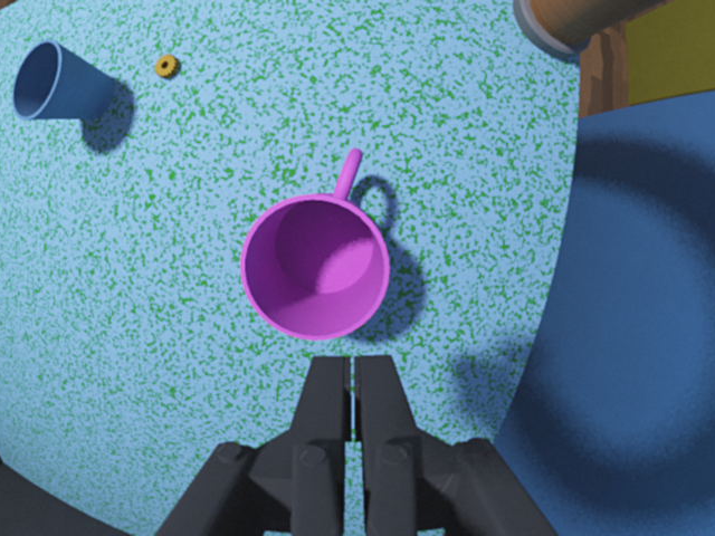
TCP delta to the gear:
left 16.7 centimetres, up 17.2 centimetres, forward 20.4 centimetres
TCP delta to the cup near (x=69, y=91):
left 23.8 centimetres, up 15.2 centimetres, forward 14.0 centimetres
TCP delta to the point at (x=201, y=73):
left 13.7 centimetres, up 16.4 centimetres, forward 21.3 centimetres
TCP delta to the point at (x=517, y=134):
right 15.6 centimetres, up 10.7 centimetres, forward 21.3 centimetres
